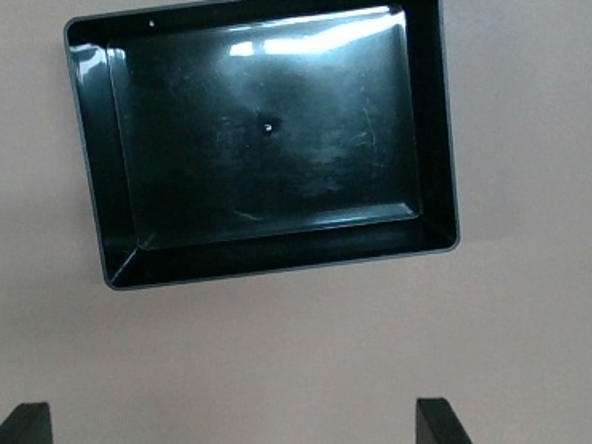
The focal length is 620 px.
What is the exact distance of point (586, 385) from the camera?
0.70m

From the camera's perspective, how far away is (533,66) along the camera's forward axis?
62.2cm

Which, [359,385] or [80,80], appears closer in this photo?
[80,80]

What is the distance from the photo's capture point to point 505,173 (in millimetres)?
645

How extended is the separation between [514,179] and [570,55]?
5.37 inches

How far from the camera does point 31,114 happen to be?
24.22 inches

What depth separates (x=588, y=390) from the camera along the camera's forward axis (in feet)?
2.30

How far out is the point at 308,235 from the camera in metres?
0.64

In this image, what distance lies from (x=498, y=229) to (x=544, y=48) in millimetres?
190

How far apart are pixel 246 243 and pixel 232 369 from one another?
14.6 centimetres

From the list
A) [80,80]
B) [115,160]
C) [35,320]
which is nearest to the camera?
[80,80]

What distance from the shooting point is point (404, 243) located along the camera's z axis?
1.964 feet

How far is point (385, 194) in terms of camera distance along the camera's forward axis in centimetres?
64.6

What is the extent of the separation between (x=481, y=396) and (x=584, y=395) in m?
0.12

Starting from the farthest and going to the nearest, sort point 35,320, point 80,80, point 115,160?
point 35,320
point 115,160
point 80,80

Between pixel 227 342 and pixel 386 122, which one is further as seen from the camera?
pixel 227 342

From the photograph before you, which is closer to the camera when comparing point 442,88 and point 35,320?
point 442,88

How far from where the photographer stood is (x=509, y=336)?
68.4 cm

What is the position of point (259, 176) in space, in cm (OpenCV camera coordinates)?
(-3.8, -4.8, 63.8)

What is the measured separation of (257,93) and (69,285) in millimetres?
286

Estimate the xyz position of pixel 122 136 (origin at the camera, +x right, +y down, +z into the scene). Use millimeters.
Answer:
(-178, -88, 623)

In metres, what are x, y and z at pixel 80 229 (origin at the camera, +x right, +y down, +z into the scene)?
(-0.227, 0.007, 0.644)

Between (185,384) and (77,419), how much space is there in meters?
0.13
